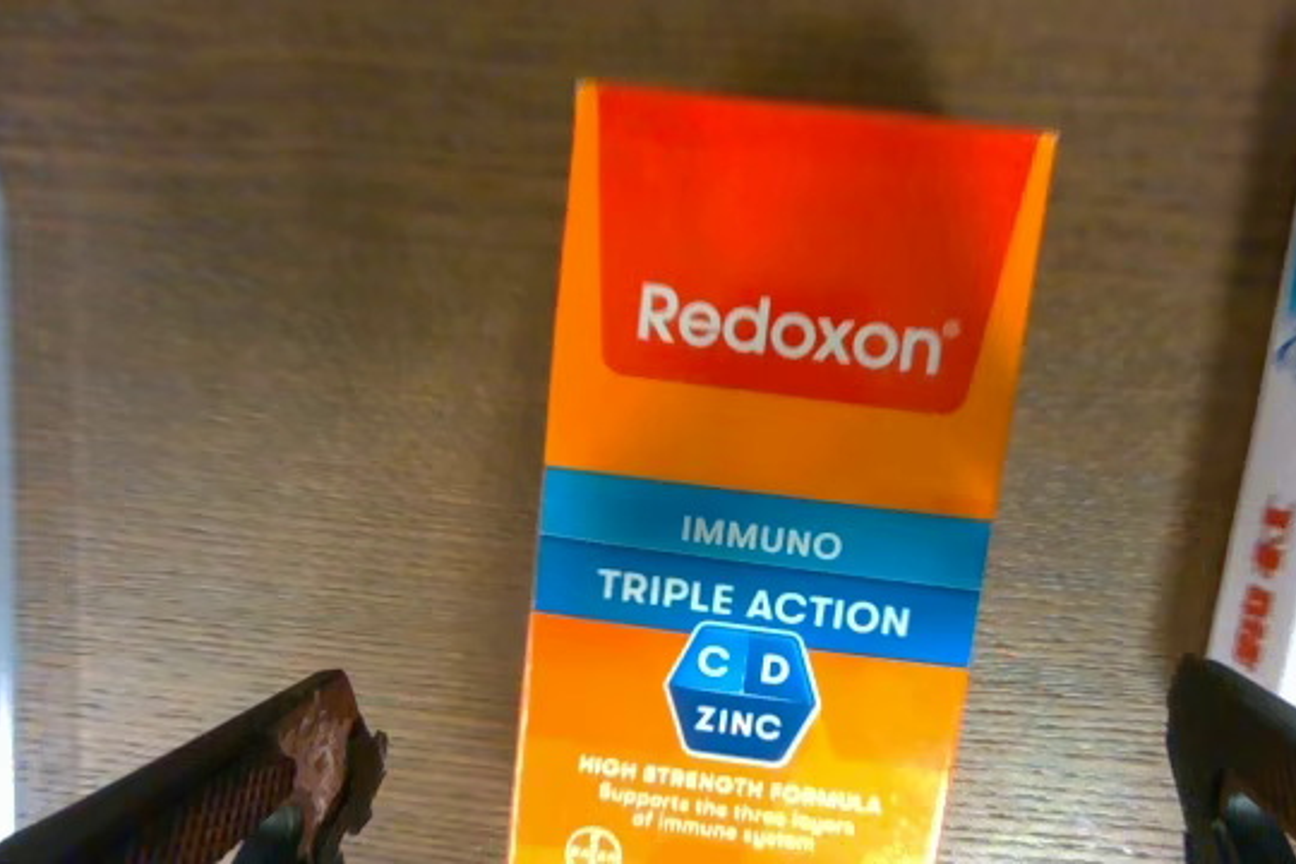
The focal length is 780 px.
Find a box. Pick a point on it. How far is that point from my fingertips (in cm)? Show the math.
Where the fingertips would meet: pixel (730, 715), depth ≈ 9.5 cm
Box: pixel (800, 241), depth ≈ 11.1 cm
Forward = object depth - fingertip depth = 11.1 - 9.5 = 1.6 cm
Right of the fingertips ≈ 1.0 cm
Down from the fingertips ≈ -6.2 cm
Straight-line distance = sqrt(forward^2 + right^2 + down^2) = sqrt(1.6^2 + 1.0^2 + (-6.2)^2) = 6.5 cm
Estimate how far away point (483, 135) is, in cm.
15.5
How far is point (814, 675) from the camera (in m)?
0.12
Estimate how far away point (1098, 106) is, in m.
0.15
